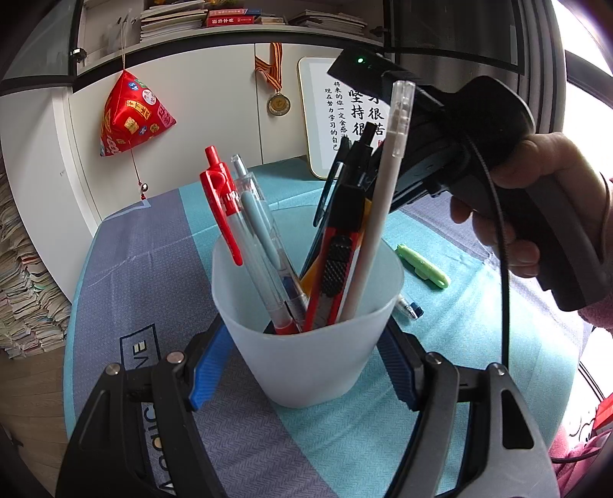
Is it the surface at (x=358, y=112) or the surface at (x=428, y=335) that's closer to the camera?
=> the surface at (x=428, y=335)
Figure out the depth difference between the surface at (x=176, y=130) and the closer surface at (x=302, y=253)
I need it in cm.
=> 32.9cm
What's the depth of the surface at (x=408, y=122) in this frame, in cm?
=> 6.8cm
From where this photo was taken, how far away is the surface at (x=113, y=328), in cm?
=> 14.9cm
